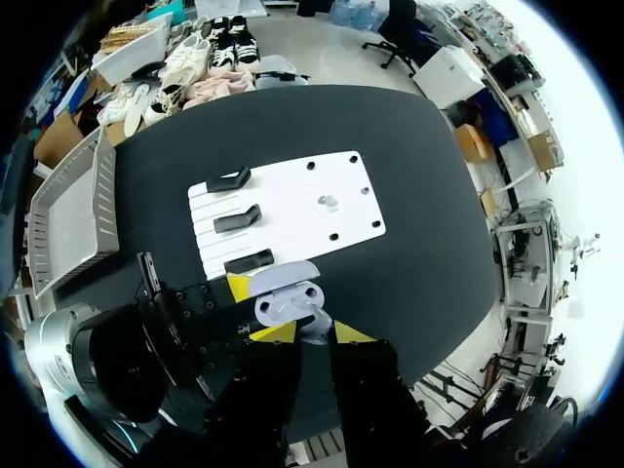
Less than 14 centimetres between the lens and the white board seen at (293, 186)? (yes/no) -> no
What's the z-distance of pixel (457, 256) from the camera? -> approx. 40.6 centimetres
I want to know how far pixel (240, 194) is from the white board seen at (293, 186). -> approx. 8.3 centimetres
Which is the more faraway one, pixel (240, 194) or pixel (178, 106)? -> pixel (178, 106)
Pixel (298, 238) — depth? -> approx. 30.5 centimetres
I need to know which is nearer the camera, pixel (475, 327) or pixel (382, 267). -> pixel (382, 267)
Looking at this photo, what's the depth of pixel (308, 227)? -> approx. 31.1 centimetres
